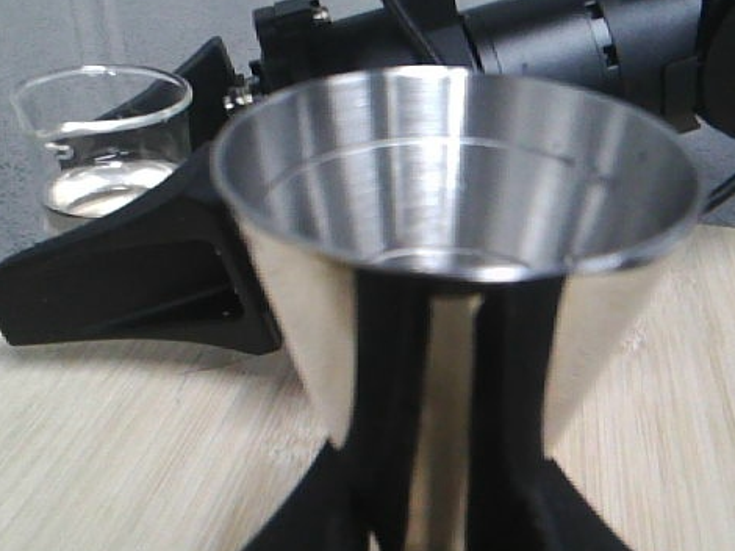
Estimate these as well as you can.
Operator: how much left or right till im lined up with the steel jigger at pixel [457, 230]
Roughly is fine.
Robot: 3 mm to the right.
